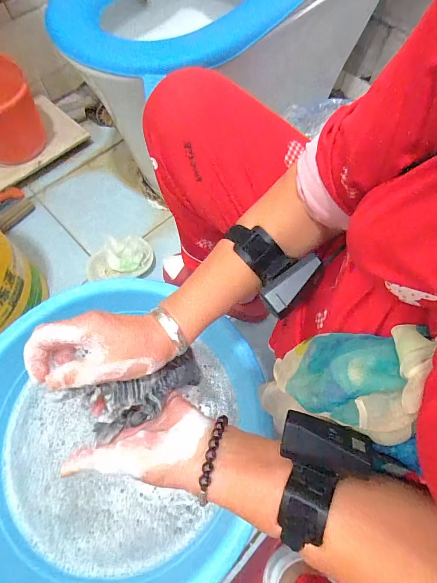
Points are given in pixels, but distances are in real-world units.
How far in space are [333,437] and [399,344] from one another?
0.312 ft

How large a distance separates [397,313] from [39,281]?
0.719m

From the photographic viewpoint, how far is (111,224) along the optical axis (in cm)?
85.6

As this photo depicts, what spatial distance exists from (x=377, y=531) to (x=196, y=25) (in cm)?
95.1

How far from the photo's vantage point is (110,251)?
2.487ft

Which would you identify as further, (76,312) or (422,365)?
(76,312)

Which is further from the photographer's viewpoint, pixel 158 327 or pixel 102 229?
pixel 102 229

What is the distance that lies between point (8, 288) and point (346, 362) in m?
0.576

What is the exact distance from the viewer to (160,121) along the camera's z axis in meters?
0.360

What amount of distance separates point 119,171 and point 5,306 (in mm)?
496

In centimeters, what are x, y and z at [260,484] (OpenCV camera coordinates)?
(3.5, 15.6, 28.4)

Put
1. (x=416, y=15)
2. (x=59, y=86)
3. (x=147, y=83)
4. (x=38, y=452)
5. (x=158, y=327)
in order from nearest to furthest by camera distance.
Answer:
(x=158, y=327) → (x=147, y=83) → (x=38, y=452) → (x=416, y=15) → (x=59, y=86)

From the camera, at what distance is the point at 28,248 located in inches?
31.86

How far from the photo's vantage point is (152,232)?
0.802 metres

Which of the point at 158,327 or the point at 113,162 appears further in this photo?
the point at 113,162

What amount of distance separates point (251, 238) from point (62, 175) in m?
0.780

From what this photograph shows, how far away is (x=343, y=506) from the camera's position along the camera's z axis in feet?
0.856

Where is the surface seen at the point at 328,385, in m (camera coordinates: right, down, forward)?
(0.086, 0.073, 0.268)

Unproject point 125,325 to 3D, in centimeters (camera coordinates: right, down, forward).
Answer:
(-8.4, 2.9, 30.8)

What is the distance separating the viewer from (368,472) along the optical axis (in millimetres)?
264

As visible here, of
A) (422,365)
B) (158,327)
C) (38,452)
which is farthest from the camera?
(38,452)

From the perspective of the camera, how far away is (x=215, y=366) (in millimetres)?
596

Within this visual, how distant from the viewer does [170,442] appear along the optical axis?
31.5 centimetres
